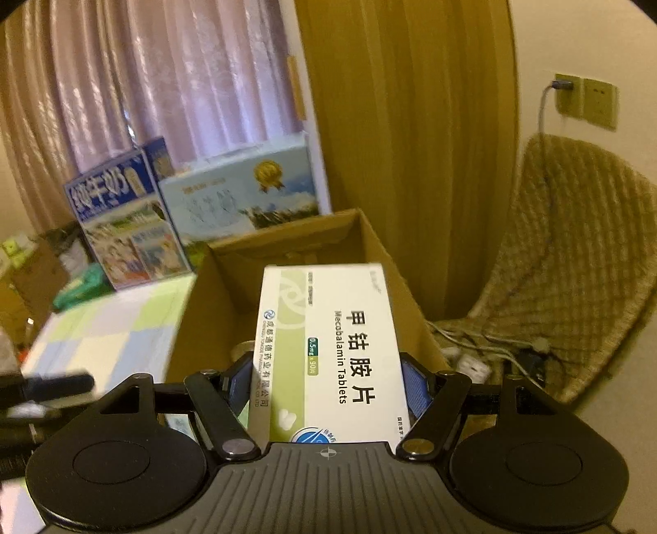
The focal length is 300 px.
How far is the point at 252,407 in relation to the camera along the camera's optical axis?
0.11 meters

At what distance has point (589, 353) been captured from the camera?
15.96 inches

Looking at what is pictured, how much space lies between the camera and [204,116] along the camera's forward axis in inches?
46.32

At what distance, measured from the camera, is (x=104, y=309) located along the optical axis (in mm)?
548

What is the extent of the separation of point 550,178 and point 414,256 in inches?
15.89

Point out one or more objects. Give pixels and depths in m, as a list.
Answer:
- tablet carton (329, 349): 0.129 m

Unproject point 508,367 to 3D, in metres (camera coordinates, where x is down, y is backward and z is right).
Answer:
(0.188, -0.614, 0.425)

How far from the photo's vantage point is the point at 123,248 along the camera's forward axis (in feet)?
1.75

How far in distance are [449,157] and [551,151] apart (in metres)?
0.24

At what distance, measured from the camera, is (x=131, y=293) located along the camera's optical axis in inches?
22.70

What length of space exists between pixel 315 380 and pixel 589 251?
564mm

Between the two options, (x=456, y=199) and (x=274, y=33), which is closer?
(x=456, y=199)

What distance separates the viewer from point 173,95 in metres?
1.09

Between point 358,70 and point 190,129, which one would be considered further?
point 190,129

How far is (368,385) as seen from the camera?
11.7cm

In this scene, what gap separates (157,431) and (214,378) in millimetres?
40

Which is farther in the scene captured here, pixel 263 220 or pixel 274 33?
pixel 274 33

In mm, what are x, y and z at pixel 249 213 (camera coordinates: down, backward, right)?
(-127, -520, -134)
